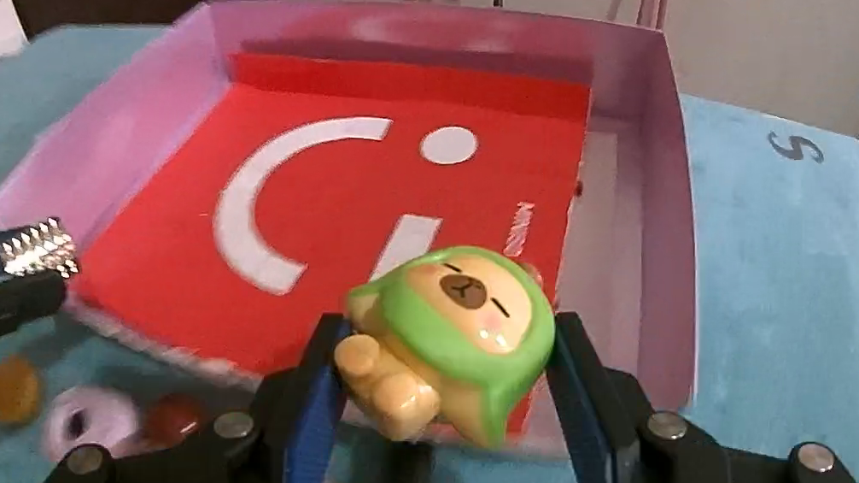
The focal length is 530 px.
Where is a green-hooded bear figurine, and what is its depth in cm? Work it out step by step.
Location: (457, 326)
Endpoints: (347, 337), (550, 352)
Apparent size = √((550 - 347)² + (352 - 337)²) = 204 px
True size ≈ 4.1 cm
Distance = focal length · true size / apparent size = 530 · 4.1 / 204 = 10.7 cm
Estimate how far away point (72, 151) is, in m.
0.243
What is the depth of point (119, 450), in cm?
16.0
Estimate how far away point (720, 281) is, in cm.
22.9
